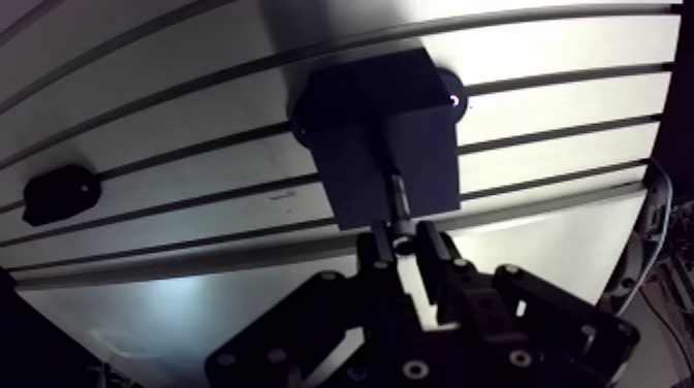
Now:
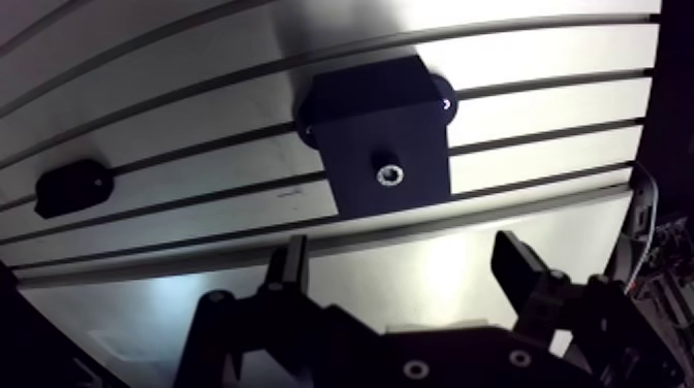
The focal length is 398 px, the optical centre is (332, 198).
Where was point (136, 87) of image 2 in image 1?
[116, 90]
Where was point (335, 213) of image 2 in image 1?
[331, 215]
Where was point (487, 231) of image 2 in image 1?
[495, 233]
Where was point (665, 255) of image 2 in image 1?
[672, 238]
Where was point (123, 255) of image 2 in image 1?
[117, 257]
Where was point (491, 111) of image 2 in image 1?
[499, 109]
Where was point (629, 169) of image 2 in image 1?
[643, 167]
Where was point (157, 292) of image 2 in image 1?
[155, 294]
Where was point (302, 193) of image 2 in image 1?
[295, 195]
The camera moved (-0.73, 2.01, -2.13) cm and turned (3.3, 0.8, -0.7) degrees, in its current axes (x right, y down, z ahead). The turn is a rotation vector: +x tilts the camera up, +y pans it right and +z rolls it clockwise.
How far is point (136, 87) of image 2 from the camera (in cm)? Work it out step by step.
Match in image 1: (116, 90)
Lens distortion: too large to triangulate
Estimated depth ≈ 26.7 cm
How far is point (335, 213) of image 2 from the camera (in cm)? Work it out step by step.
Match in image 1: (331, 215)
Lens distortion: small
Without the rotation = (331, 215) rotated by (-3.3, -0.8, 0.7) degrees = (325, 238)
Parallax in y = 238 - 213 = 25 px
Pixels from centre = 238 - 198 = 40 px
Depth = (focal length · move down - pixels from centre · move ahead) / parallax = (398 · 2.01 - 40 · (-2.13)) / 25 = (799.98 - (-85.2)) / 25 = 885.18 / 25 = 35.4 cm
